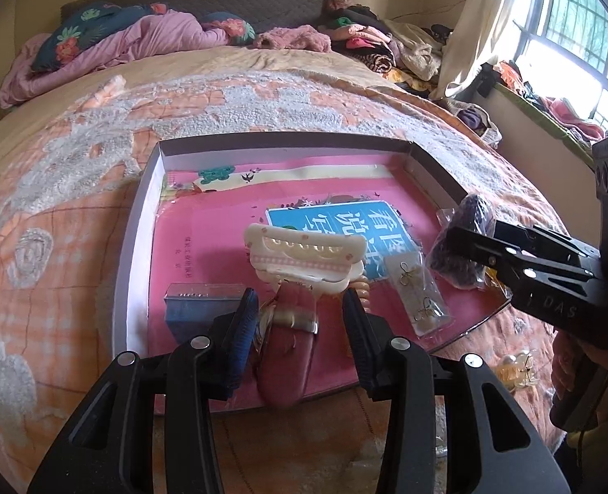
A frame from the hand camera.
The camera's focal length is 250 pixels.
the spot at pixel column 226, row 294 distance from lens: 12.3 cm
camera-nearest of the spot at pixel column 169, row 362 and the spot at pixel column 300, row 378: the spot at pixel column 169, row 362
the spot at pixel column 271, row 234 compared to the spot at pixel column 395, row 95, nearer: the spot at pixel column 271, row 234
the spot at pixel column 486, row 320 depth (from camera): 17.3 cm
